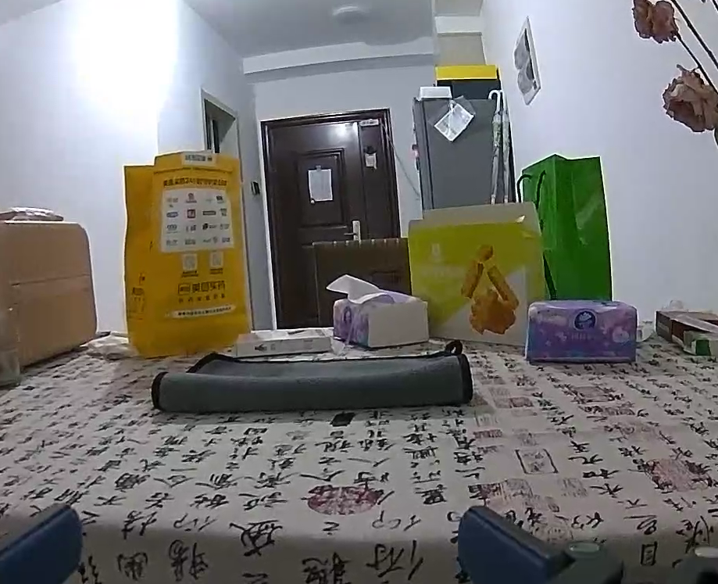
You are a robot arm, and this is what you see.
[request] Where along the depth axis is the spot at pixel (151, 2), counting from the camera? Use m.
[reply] 3.081 m
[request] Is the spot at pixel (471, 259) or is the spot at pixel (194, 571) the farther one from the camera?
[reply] the spot at pixel (471, 259)
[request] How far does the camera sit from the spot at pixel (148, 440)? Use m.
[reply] 0.432 m
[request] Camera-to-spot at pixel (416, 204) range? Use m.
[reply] 5.092 m
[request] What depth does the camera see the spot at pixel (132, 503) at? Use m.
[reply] 0.308 m
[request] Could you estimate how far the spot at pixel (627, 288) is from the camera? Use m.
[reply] 1.565 m
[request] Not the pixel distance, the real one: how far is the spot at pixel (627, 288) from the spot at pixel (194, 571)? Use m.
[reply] 1.570 m
